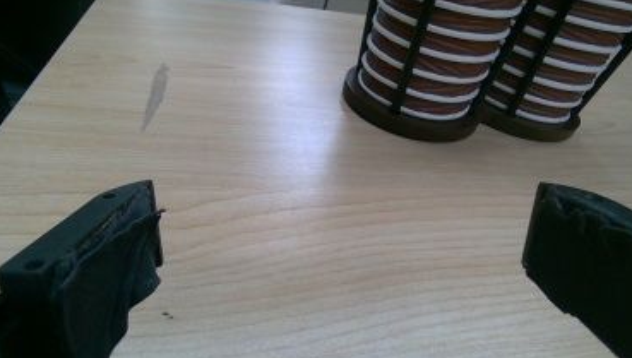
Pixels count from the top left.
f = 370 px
Input: Can you tell how far point [358, 146] is from the camera?
Options: 24.3cm | 52.4cm
Output: 24.3cm
Input: What's the camera's distance to point [357, 31]?
Options: 91.7cm | 197.0cm | 42.7cm | 423.3cm
Output: 42.7cm
Input: How far off is point [33, 36] from whoever took this picture?
Options: 30.5cm | 58.7cm | 113.2cm
Output: 113.2cm
Input: Please report the distance between the lens and point [322, 226].
Options: 10.1cm | 18.1cm
Output: 18.1cm
Input: Camera-to-point [521, 310] range?
Options: 16.4cm | 10.4cm
Output: 16.4cm
Input: I wonder if point [600, 144] is further away from the camera than point [189, 153].
Options: No | Yes
Output: Yes
Input: Kindly provide the distance between point [33, 36] and point [189, 153].
Options: 130.3cm | 88.4cm
Output: 130.3cm
Input: Based on this photo, what's the distance between point [322, 226] and point [600, 144]?
Options: 27.0cm | 14.1cm | 7.3cm
Output: 27.0cm
